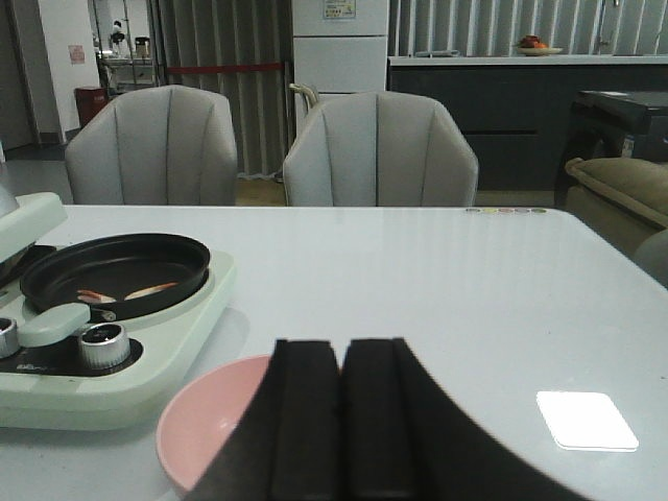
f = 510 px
Estimate the camera's range to the pink bowl at column 210, row 418.
A. 16 centimetres
B. 8 centimetres
C. 72 centimetres
D. 34 centimetres
Answer:
D
What's the range from the camera to point column 431, row 177?
A. 88 centimetres
B. 135 centimetres
C. 58 centimetres
Answer:
B
How much distance separates the camera from point column 421, row 140?
A. 291 centimetres
B. 137 centimetres
Answer:
B
